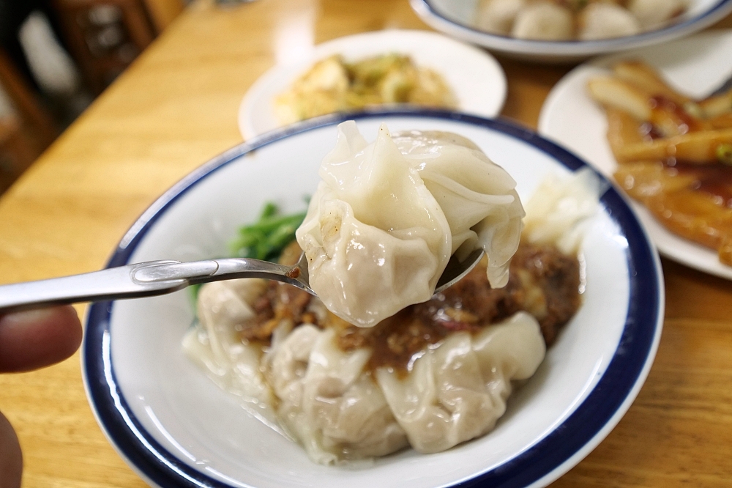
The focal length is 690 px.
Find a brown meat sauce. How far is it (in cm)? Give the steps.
Position in the image: (443, 311)
Opposite edges: (244, 337), (577, 287)
Apparent span = sqrt((577 - 244)^2 + (337 - 287)^2) = 337 px
True span: about 10.9 cm
Distance = focal length * true span / apparent span = 690 * 10.9 / 337 = 22.3 cm
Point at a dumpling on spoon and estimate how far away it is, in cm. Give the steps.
Position in the image: (403, 220)
Opposite edges: (309, 259), (509, 176)
Apparent span = sqrt((509 - 309)^2 + (259 - 176)^2) = 217 px
True span: about 6.1 cm
Distance = focal length * true span / apparent span = 690 * 6.1 / 217 = 19.4 cm
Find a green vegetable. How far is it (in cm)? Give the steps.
Position in the image: (263, 237)
Opposite edges: (188, 291), (304, 212)
Apparent span = sqrt((304 - 188)^2 + (291 - 212)^2) = 140 px
True span: about 5.4 cm
Distance = focal length * true span / apparent span = 690 * 5.4 / 140 = 26.6 cm
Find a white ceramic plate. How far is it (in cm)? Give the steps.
Position in the image: (419, 45)
Opposite edges: (247, 91), (498, 63)
Apparent span = sqrt((498 - 247)^2 + (91 - 63)^2) = 253 px
True span: about 14.2 cm
Distance = focal length * true span / apparent span = 690 * 14.2 / 253 = 38.7 cm
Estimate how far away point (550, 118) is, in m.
0.31
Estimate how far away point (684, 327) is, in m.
0.23
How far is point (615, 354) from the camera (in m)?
0.18
